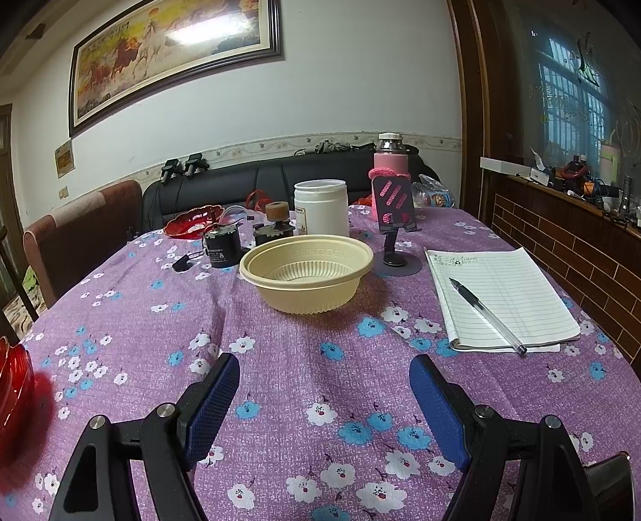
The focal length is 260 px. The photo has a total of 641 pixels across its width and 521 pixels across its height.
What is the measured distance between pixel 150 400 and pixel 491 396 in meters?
0.287

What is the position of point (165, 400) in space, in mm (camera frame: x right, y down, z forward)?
(-134, 116, 173)

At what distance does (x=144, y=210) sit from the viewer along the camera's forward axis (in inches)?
55.06

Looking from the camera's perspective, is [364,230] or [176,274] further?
[364,230]

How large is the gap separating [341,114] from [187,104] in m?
1.027

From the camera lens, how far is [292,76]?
1.365 m

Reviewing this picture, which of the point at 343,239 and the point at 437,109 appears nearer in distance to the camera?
the point at 343,239

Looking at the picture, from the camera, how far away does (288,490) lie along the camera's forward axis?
11.2 cm

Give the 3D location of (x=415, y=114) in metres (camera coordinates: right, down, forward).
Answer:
(0.622, -0.984, 1.476)

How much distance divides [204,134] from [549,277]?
6.071 ft

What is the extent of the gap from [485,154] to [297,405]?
1.485 meters

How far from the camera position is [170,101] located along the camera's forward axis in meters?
1.355

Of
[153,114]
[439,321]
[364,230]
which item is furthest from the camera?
[153,114]

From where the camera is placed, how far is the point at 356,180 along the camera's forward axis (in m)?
1.411

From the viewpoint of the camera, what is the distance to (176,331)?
25.9cm

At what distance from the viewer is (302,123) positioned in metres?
1.503

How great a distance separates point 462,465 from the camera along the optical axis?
4.9cm

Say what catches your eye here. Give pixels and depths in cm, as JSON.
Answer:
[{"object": "pink flask", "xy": [390, 161], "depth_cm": 46.5}, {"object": "cork", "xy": [276, 211], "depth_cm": 35.9}, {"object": "phone stand", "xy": [392, 221], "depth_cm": 34.4}, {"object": "white jar", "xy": [322, 208], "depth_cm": 38.2}, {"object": "cream plastic bowl", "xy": [306, 272], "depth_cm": 33.5}, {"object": "pen", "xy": [468, 295], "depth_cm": 26.1}]
